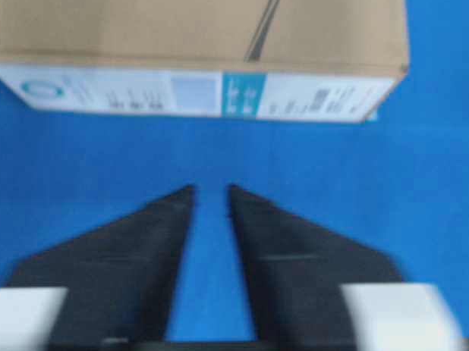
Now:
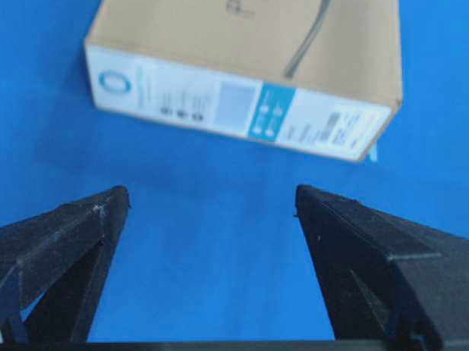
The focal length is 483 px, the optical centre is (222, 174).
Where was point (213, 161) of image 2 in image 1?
[185, 155]
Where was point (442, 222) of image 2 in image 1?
[467, 183]
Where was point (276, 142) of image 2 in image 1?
[258, 116]
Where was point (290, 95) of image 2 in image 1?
[261, 80]
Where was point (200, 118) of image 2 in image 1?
[159, 106]
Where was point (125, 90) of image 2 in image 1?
[57, 95]
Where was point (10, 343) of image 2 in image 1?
on the gripper
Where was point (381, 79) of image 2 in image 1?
[379, 38]
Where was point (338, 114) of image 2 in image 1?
[326, 90]
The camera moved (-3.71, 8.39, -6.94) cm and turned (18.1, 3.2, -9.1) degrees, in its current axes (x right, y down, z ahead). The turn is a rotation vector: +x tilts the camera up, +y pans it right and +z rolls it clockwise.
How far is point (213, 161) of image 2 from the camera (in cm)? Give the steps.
Match in image 1: (185, 155)
Lens distortion: small
With the camera's turn undone = (185, 155) rotated by (-18.1, -3.2, 9.1) degrees = (147, 303)
Disparity in y = 303 - 161 = 142 px
Pixels from centre = 303 - 174 = 129 px
Depth = (focal length * move down - pixels from centre * move ahead) / disparity = (483 * 8.39 - 129 * (-6.94)) / 142 = (4052.37 - (-895.26)) / 142 = 4947.63 / 142 = 34.8 cm
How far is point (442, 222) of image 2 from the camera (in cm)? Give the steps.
Match in image 1: (467, 183)
Lens distortion: small
With the camera's turn undone = (467, 183) rotated by (-18.1, -3.2, 9.1) degrees = (433, 378)
Disparity in y = 378 - 222 = 156 px
Pixels from centre = 378 - 174 = 204 px
Depth = (focal length * move down - pixels from centre * move ahead) / disparity = (483 * 8.39 - 204 * (-6.94)) / 156 = (4052.37 - (-1415.76)) / 156 = 5468.13 / 156 = 35.1 cm
